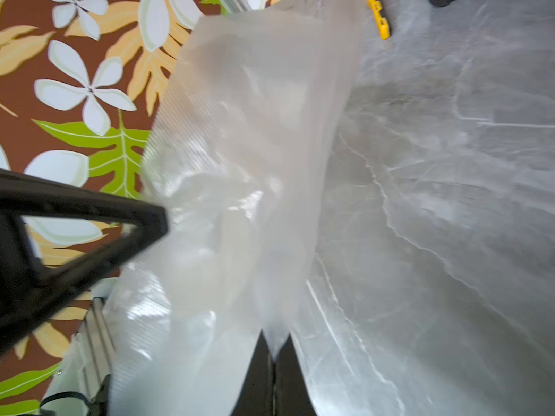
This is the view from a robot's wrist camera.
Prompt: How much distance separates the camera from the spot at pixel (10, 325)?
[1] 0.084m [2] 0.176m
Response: 1

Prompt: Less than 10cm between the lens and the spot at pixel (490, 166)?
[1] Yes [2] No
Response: 2

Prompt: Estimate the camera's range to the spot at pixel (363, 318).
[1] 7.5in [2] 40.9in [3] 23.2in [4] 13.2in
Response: 1

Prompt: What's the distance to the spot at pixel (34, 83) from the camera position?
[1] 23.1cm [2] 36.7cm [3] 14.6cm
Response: 2

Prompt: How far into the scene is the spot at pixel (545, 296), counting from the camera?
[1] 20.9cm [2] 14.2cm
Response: 2

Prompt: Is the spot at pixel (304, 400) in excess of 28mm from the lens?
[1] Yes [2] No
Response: 1

